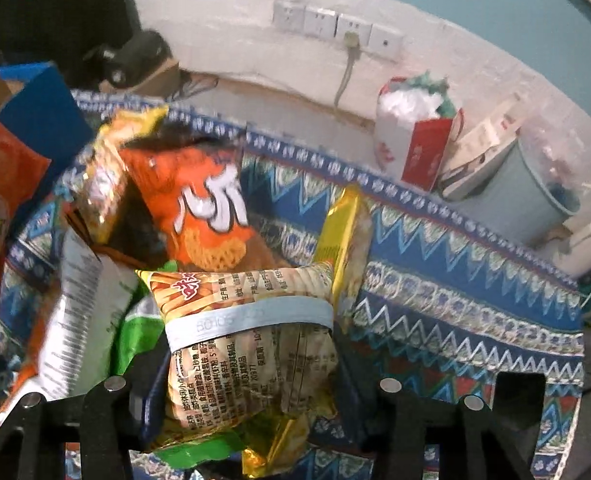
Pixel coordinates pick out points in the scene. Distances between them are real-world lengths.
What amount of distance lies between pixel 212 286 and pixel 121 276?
0.370 ft

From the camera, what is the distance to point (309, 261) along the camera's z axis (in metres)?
0.24

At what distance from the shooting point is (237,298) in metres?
0.09

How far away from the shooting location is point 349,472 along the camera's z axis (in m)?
0.17

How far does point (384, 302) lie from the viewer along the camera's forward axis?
0.23 metres

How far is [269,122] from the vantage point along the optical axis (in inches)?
32.56

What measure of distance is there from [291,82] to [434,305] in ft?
2.60

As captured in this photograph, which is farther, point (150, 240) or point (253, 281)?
point (150, 240)

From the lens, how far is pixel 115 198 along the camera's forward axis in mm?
185

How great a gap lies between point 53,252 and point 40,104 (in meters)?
0.15

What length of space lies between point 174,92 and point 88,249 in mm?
924

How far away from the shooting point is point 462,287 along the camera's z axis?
237 millimetres

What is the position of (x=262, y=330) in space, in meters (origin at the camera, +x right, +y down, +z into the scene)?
(-0.010, 0.027, 0.087)

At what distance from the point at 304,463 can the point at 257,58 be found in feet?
3.05

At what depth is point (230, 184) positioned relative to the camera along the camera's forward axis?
17.4 cm

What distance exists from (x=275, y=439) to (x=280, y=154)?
0.23 m

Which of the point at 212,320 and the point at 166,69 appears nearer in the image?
the point at 212,320

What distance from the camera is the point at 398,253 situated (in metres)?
0.25

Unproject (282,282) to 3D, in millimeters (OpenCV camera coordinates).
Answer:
(-4, 14, 101)

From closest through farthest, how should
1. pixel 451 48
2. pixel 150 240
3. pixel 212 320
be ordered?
1. pixel 212 320
2. pixel 150 240
3. pixel 451 48

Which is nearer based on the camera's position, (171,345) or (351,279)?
(171,345)

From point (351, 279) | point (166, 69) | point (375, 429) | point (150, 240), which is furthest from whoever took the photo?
point (166, 69)

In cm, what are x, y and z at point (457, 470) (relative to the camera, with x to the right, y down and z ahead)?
(4.2, 5.4, 4.8)
